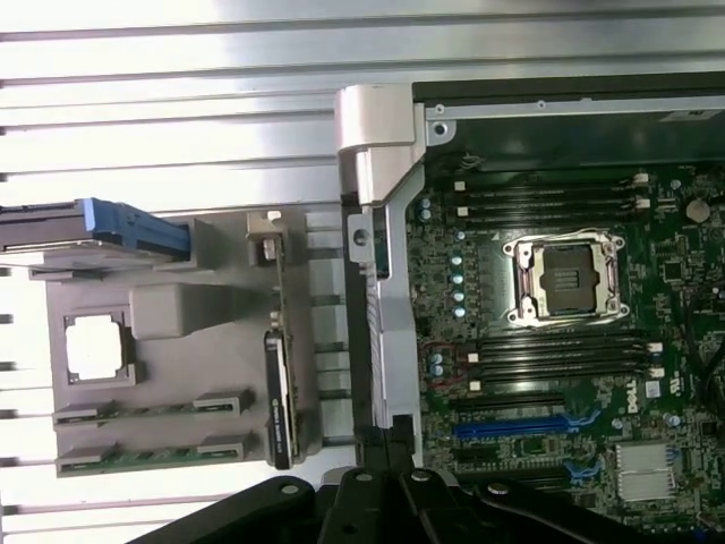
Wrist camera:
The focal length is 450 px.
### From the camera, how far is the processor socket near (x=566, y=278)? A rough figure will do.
36 centimeters from the camera.

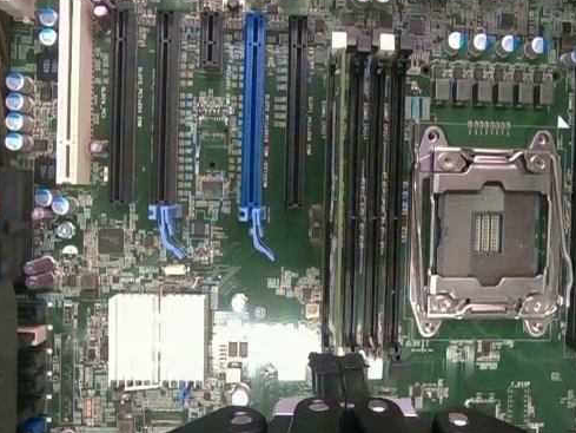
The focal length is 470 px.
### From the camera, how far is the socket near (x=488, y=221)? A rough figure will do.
22 centimeters from the camera.

